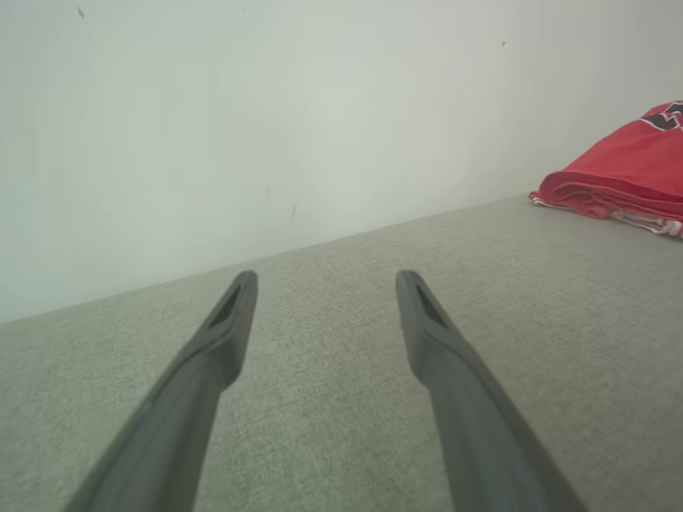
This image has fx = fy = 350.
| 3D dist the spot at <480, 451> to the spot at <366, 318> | 15.7 cm |
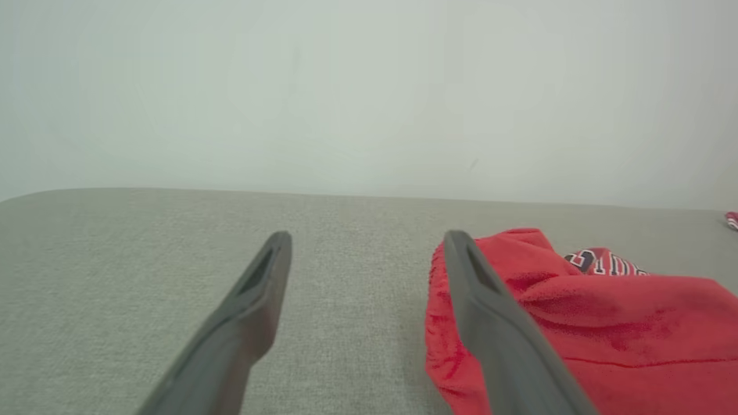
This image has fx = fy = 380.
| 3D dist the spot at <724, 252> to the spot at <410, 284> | 35.2 cm |
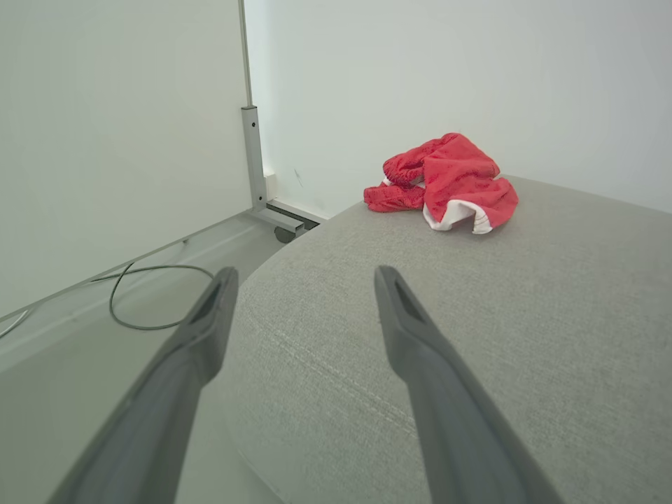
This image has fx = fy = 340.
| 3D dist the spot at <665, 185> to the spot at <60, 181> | 106.2 cm |
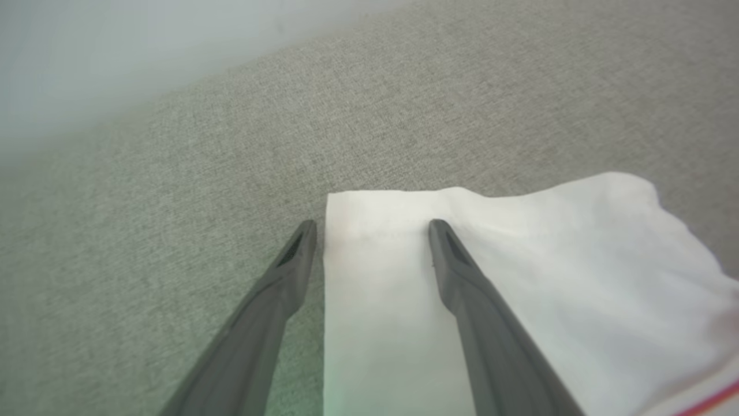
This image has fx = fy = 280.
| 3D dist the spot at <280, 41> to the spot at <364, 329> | 28.6 cm |
